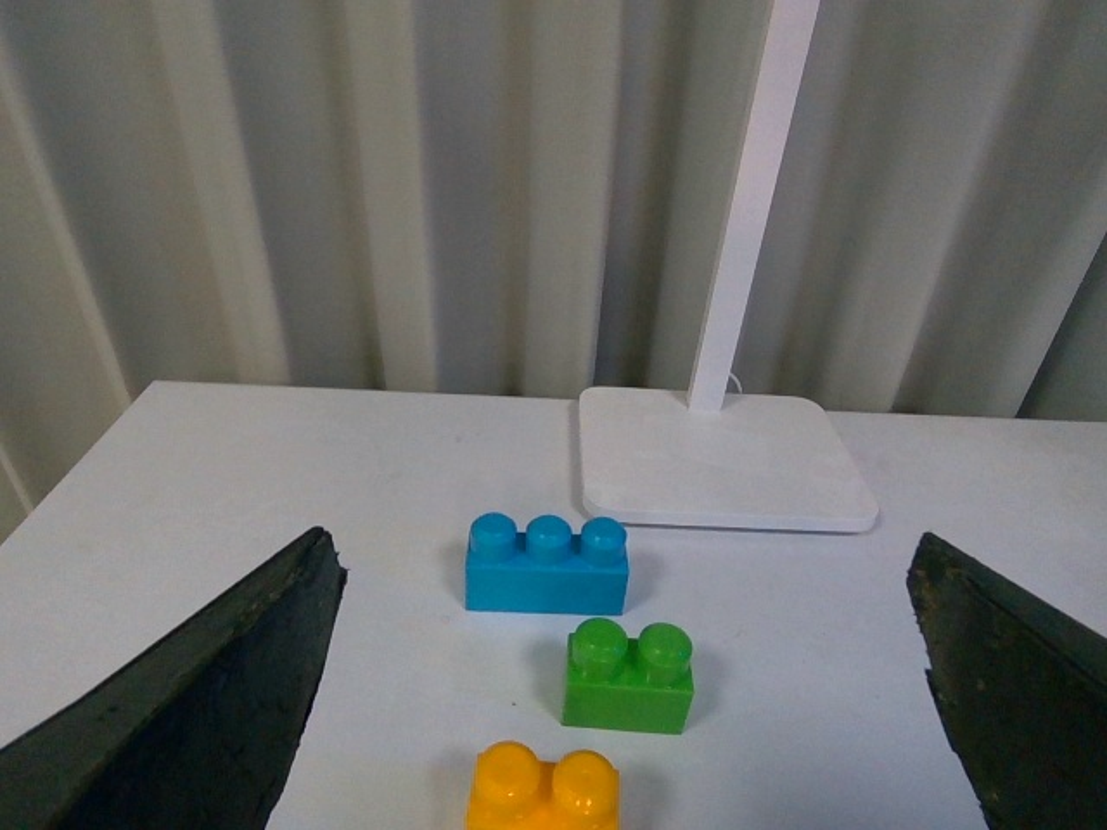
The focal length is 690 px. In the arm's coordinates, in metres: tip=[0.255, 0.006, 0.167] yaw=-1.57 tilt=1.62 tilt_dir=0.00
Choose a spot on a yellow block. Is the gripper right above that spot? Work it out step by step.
Yellow block: at (545, 794)
Going straight down, the gripper lands: below the image
Error right in the image ≈ -0.007 m
Error up in the image ≈ 0.101 m
Image right, in the arm's axes = (cos(yaw), sin(yaw)) = (cos(-1.57), sin(-1.57)) = (0.001, -1.000)
Image up, in the arm's axes = (-sin(yaw), cos(yaw)) = (1.000, 0.001)
Move = error right * image right + error up * image up = -0.007 * (0.001, -1.000) + 0.101 * (1.000, 0.001) = (0.101, 0.007) m
New position = tip + move = (0.255, 0.006) + (0.101, 0.007) = (0.356, 0.013) m
Distance to move = sqrt(0.101^2 + 0.007^2) = 0.101 m
Lined up (within 0.02 m)? 0.101 >= 0.02, so no
